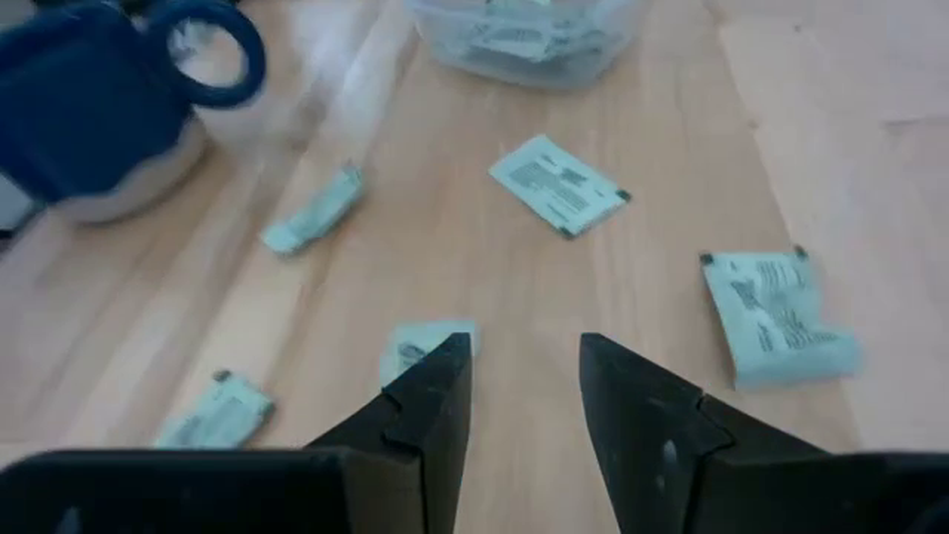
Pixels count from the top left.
The lateral shift required before the jaws line up with the handle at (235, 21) is 15 cm left.
In the wrist view, the vertical jog that puts the tool tip in line with the handle is 9 cm up.
Projected onto the approach axis, the distance from the fingertips to the handle comes to 21 cm.
